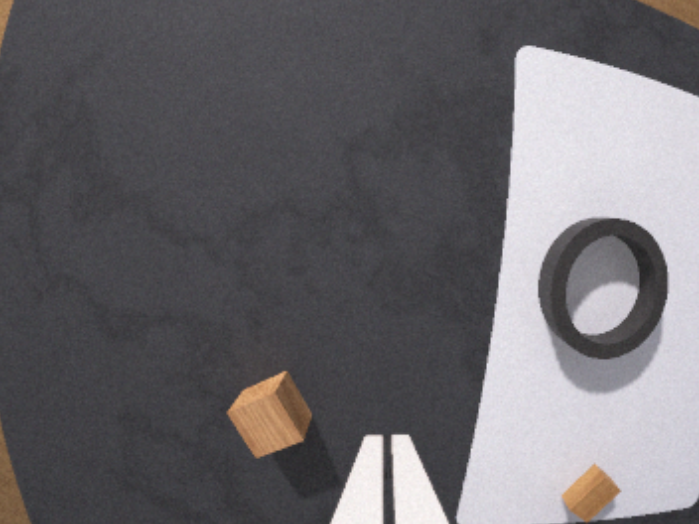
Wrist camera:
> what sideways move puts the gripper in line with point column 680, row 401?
Roughly 264 mm to the right.
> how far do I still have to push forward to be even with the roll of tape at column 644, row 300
Close to 127 mm.
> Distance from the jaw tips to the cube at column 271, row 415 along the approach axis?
102 mm or so.
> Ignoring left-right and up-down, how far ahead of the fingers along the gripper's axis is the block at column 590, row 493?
Looks like 113 mm.
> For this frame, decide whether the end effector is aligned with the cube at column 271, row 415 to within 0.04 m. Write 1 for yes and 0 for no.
0
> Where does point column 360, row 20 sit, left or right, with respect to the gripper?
Left, no doubt.
